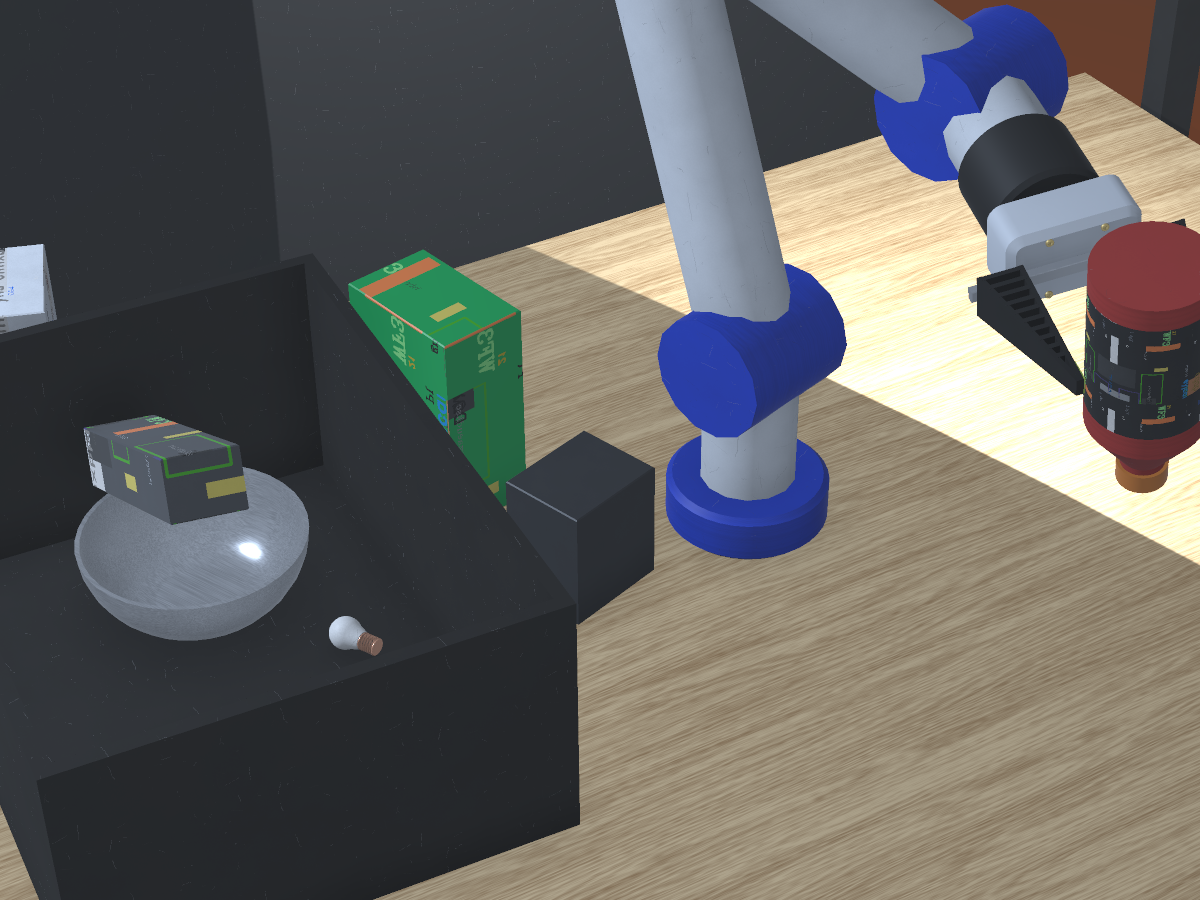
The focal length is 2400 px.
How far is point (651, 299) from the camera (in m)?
1.854
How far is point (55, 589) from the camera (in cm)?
157.7
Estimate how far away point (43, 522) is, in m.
1.601
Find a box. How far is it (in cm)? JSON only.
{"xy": [588, 518], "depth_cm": 150.6}
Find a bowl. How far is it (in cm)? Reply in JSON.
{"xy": [194, 562], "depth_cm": 159.0}
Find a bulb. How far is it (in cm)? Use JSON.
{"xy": [353, 636], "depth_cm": 151.3}
